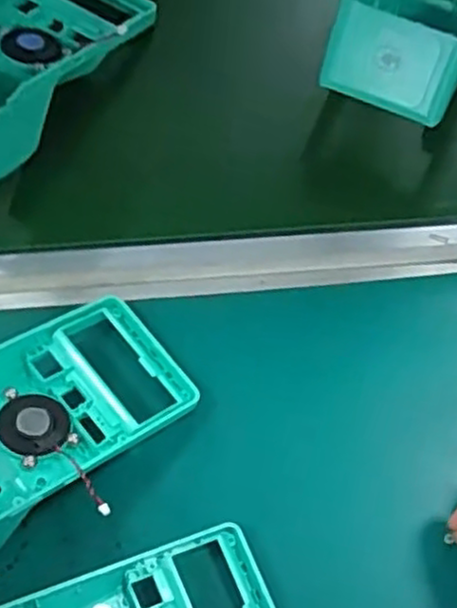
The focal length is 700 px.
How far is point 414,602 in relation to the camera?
12.73 inches

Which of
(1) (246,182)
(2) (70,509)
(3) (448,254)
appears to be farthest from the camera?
(1) (246,182)

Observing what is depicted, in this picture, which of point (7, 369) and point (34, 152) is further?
point (34, 152)

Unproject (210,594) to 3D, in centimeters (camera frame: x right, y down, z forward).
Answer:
(-1.0, 14.5, 32.9)

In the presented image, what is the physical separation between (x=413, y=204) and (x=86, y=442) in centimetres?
25.3

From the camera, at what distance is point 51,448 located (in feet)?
1.148

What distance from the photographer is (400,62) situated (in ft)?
1.441

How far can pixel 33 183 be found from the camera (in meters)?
0.458

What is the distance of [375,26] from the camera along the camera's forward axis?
1.430 feet

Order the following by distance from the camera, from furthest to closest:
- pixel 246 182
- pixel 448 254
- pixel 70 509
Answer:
pixel 246 182
pixel 448 254
pixel 70 509

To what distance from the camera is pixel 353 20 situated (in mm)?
437

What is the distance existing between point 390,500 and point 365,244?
0.157 metres

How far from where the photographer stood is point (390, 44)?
0.438 meters

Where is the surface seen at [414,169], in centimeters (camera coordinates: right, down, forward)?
(11.7, -8.0, 46.0)

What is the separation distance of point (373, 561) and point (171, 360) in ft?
0.503

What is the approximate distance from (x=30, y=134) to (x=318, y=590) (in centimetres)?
30.5

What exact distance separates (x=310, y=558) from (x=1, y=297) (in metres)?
0.230

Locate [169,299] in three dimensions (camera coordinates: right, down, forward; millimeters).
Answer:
(-33, 0, 406)

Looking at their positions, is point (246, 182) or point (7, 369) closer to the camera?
point (7, 369)

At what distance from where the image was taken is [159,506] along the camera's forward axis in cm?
35.6

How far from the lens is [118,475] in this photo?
0.362m

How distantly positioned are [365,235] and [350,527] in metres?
0.179

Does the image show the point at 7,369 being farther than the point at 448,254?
No
